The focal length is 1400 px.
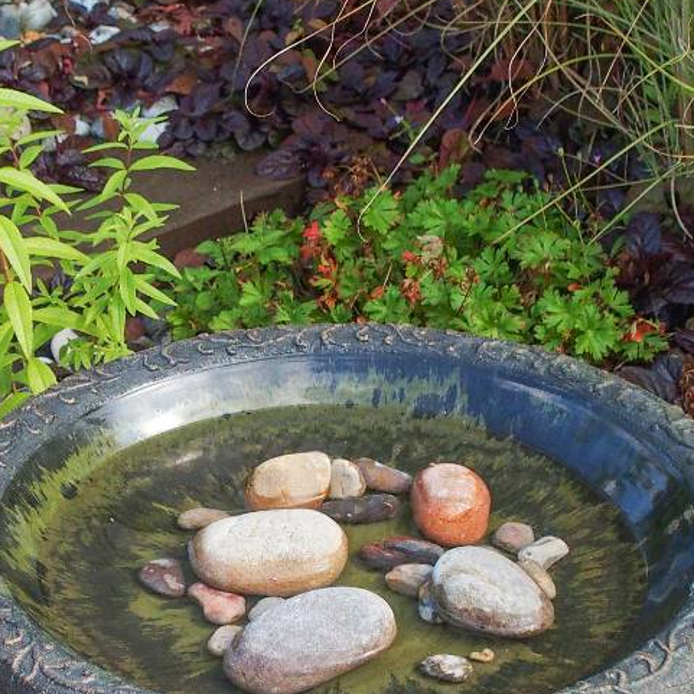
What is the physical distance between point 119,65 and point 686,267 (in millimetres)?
1773

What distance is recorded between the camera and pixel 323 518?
2138 millimetres

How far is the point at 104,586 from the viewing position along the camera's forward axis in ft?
6.85

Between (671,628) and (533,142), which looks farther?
(533,142)

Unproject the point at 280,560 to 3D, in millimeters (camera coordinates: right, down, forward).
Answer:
(-99, 317, 2077)

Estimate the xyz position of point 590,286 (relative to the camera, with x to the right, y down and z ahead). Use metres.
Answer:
(0.57, -0.14, 3.27)

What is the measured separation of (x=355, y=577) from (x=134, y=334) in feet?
5.32

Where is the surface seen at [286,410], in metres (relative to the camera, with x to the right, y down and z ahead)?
(-0.10, 0.11, 2.42)

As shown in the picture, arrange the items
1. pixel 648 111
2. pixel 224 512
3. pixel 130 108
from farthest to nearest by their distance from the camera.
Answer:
pixel 130 108 > pixel 648 111 > pixel 224 512

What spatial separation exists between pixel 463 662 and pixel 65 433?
0.75 m

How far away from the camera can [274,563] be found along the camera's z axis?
207cm

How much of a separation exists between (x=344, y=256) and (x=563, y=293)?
55cm

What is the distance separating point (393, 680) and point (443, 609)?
14cm

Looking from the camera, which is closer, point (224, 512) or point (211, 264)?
point (224, 512)

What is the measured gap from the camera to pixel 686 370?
3.13 meters

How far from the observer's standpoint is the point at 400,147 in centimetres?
381

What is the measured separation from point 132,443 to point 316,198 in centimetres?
160

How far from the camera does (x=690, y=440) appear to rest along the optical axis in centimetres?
216

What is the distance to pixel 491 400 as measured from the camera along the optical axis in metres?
2.37

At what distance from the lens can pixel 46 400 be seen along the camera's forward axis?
2.28 meters

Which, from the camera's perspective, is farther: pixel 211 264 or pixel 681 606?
pixel 211 264

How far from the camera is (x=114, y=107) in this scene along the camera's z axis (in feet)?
13.1

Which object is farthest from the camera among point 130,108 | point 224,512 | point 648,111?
point 130,108
